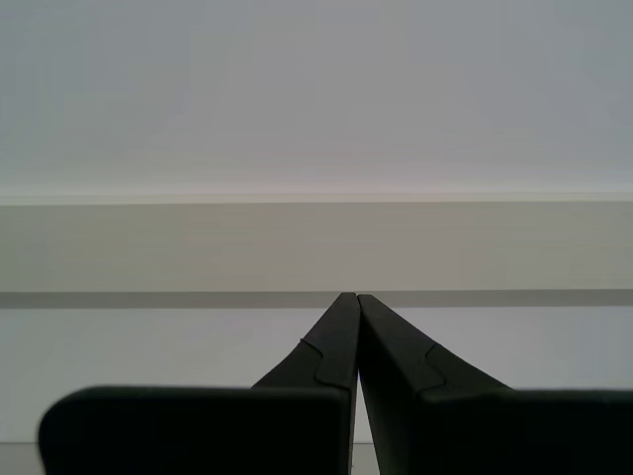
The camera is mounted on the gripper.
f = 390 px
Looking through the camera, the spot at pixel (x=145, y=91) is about 26.0 centimeters away.
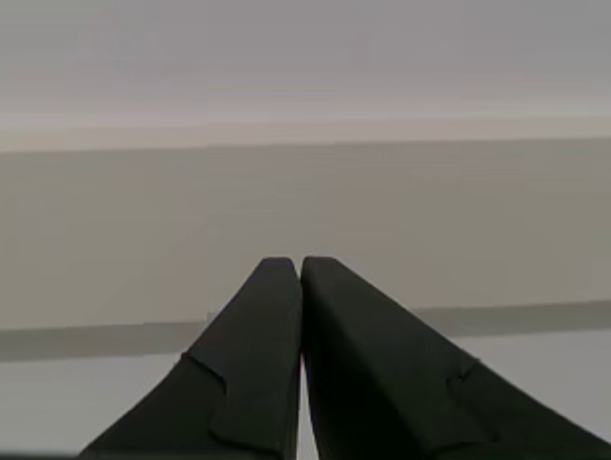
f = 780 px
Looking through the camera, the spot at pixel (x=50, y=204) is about 44.6 centimeters away.
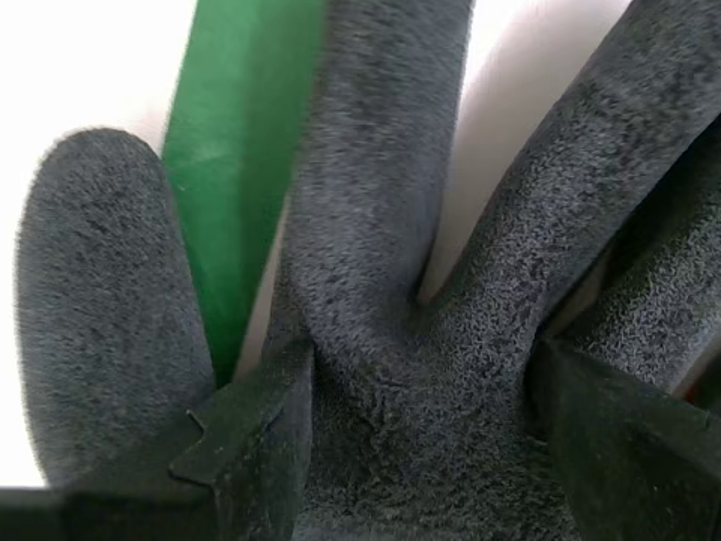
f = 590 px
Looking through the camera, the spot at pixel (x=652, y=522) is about 6.9 centimeters away.
